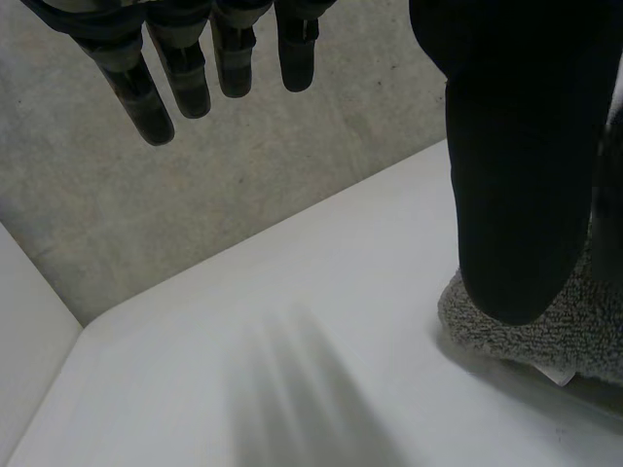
Compute the norm of the vector from the spot at pixel (27, 177) to the spot at pixel (398, 305). Measure in meters. Answer in a sentence. Measured point to point, the spot at pixel (27, 177) and the spot at pixel (398, 305) are 0.59 meters apart.
Compute the norm of the vector from the spot at pixel (279, 93) to the spot at pixel (271, 315). Measure in meters. Answer in a sentence. Measured point to point, the spot at pixel (279, 93) and the spot at pixel (271, 315) are 0.42 meters apart.
Compute the norm of the vector from the spot at pixel (27, 426) to the spot at pixel (294, 97). Measure in meters. Answer in a sentence. Measured point to point, the spot at pixel (27, 426) and the spot at pixel (294, 97) are 0.59 meters apart.
Find the distance between the spot at pixel (279, 93) and the camera. Measure in meters. Answer in a sentence. In this image, the depth of the spot at pixel (279, 93) is roughly 0.66 meters.
How far off is the spot at pixel (245, 453) from whoever took this picture in meters? Answer in a sentence. The distance between the lens and the spot at pixel (245, 453) is 0.26 meters.
Which of the two, the spot at pixel (398, 305) or the spot at pixel (27, 426), is further from the camera? Answer in a sentence. Between the spot at pixel (398, 305) and the spot at pixel (27, 426), the object deeper in the scene is the spot at pixel (27, 426).
